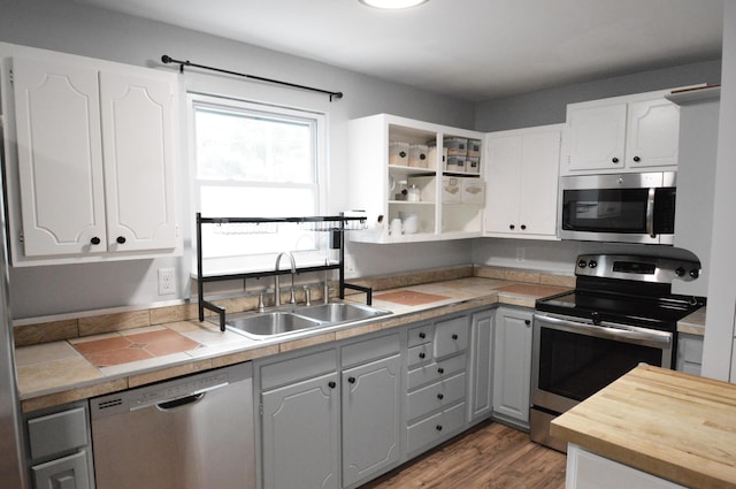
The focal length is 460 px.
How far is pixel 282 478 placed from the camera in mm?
2104

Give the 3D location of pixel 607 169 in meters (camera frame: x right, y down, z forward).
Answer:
(1.54, -0.48, 2.98)

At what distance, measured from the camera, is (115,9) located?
2.10 m

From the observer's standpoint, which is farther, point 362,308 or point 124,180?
point 362,308

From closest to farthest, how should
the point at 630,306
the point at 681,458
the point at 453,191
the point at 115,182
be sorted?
the point at 681,458 < the point at 115,182 < the point at 630,306 < the point at 453,191

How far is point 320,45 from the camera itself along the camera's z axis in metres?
2.59

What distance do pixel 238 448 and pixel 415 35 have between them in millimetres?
2170

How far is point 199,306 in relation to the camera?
2.34 m

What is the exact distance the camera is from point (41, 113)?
66.6 inches

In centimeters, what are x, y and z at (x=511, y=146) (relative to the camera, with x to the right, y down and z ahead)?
(108, -74, 349)

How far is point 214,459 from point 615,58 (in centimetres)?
308

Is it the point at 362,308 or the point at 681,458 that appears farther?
the point at 362,308

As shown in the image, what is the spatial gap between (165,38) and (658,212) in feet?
9.44

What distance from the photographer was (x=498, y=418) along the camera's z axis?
3303mm

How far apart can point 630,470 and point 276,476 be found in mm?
1497

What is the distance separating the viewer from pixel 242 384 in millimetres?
1946

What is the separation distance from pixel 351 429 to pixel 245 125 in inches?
69.7

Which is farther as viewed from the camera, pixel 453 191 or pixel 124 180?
pixel 453 191

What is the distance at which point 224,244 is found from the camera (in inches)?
104

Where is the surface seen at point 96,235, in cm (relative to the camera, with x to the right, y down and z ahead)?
(-108, -4, 184)

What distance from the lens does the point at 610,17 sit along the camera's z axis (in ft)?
7.24

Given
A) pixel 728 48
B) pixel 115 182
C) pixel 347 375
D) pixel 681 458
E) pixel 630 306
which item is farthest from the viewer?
pixel 630 306

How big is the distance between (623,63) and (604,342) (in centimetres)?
175
